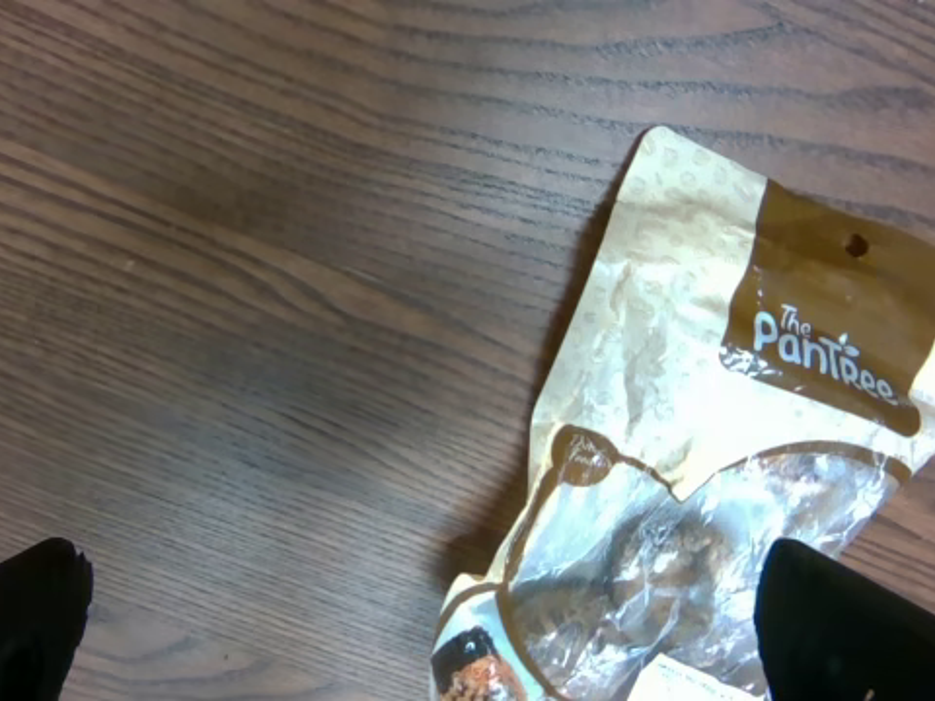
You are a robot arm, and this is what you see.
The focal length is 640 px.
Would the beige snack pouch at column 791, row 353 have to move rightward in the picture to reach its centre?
no
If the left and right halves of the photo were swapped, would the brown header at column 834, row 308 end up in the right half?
no
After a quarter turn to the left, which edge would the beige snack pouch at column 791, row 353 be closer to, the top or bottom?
top
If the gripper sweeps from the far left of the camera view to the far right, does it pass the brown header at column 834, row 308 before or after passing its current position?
after
